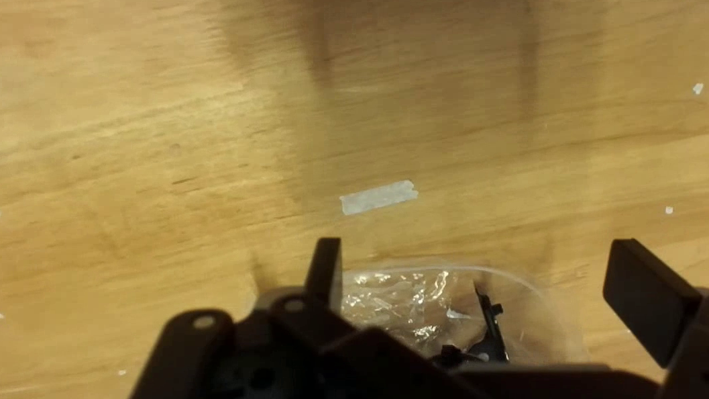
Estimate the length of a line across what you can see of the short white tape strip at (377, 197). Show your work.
Actual span: about 4.1 cm
Opposite edges: (341, 207), (415, 188)
Span in the image = sqrt((415 - 341)^2 + (207 - 188)^2) = 76 px
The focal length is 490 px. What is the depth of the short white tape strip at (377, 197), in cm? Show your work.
Distance from the camera = focal length * actual span / span in the image = 490 * 4.1 / 76 = 26.4 cm
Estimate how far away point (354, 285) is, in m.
0.298
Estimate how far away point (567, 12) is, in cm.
22.3
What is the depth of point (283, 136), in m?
0.239
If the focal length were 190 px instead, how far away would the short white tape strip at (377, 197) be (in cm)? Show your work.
Distance from the camera = focal length * actual span / span in the image = 190 * 4.1 / 76 = 10.2 cm
